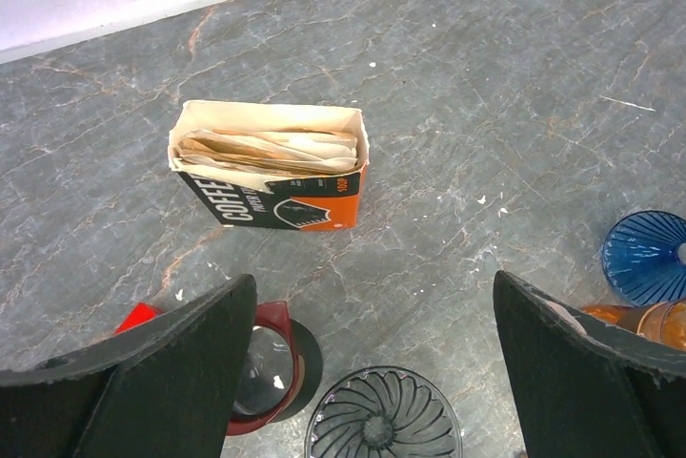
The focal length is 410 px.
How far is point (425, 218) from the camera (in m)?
0.427
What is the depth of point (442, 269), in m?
0.412
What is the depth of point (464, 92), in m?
0.478
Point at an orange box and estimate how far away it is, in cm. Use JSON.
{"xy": [249, 199], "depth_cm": 33.6}
